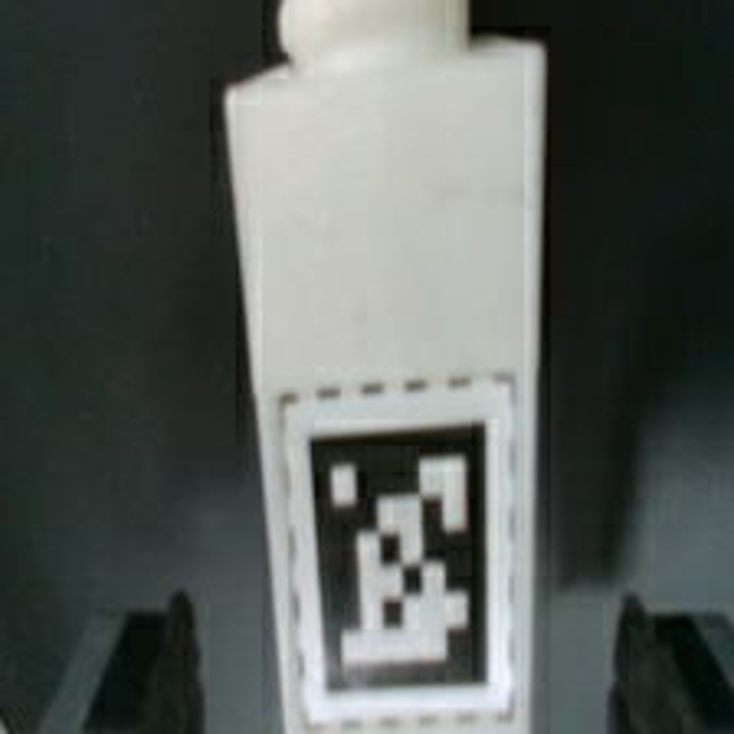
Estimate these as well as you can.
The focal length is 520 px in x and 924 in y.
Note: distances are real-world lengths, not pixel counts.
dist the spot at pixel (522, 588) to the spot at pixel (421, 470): 0.6 inches
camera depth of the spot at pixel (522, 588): 2.6 inches
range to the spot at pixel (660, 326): 3.3 inches
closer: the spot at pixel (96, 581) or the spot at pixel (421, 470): the spot at pixel (421, 470)
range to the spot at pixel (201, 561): 3.8 inches
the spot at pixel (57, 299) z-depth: 3.4 inches
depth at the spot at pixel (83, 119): 3.2 inches
